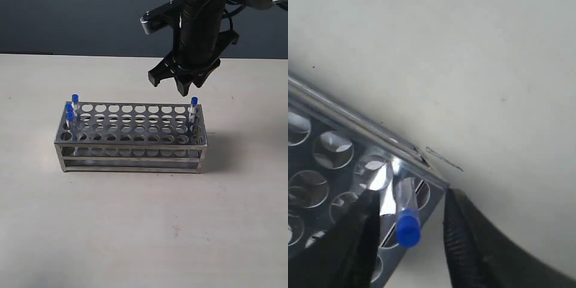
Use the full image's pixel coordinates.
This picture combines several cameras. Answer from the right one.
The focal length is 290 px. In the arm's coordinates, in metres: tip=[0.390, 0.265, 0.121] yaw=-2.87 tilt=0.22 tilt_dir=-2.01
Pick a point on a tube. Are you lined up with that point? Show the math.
Tube: at (407, 218)
Spot straight below the gripper: (398, 167)
Gap right in the image ~ 0.001 m
Gap up in the image ~ -0.017 m
Image right, in the arm's axes = (cos(yaw), sin(yaw)) = (cos(-2.87), sin(-2.87)) = (-0.963, -0.268)
Image up, in the arm's axes = (-sin(yaw), cos(yaw)) = (0.268, -0.963)
Move = gap right * image right + gap up * image up = 0.001 * (-0.963, -0.268) + (-0.017) * (0.268, -0.963) = (-0.006, 0.016) m
Goal = tip + move = (0.390, 0.265) + (-0.006, 0.016) = (0.384, 0.281) m
Length of the move = sqrt((-0.006)**2 + 0.016**2) = 0.017 m
Lined up (within 0.02 m)? 0.017 < 0.02, so yes
